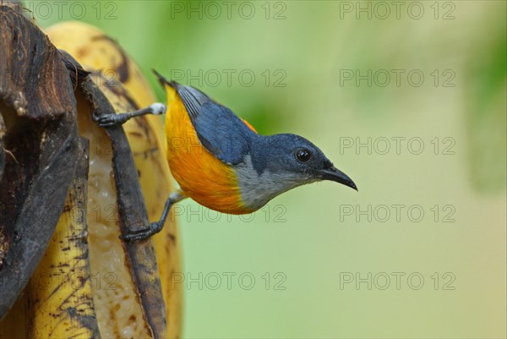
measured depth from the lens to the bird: 36.7 centimeters
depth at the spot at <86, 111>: 28.5 centimeters
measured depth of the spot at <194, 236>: 39.2 centimeters
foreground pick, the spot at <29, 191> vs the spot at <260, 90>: the spot at <29, 191>
